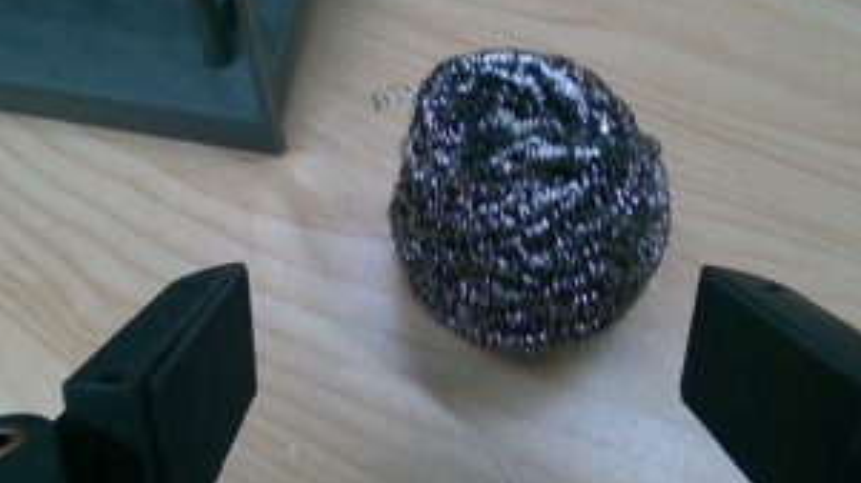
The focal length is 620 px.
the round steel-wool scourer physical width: 5.6 cm
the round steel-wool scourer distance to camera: 11.4 cm
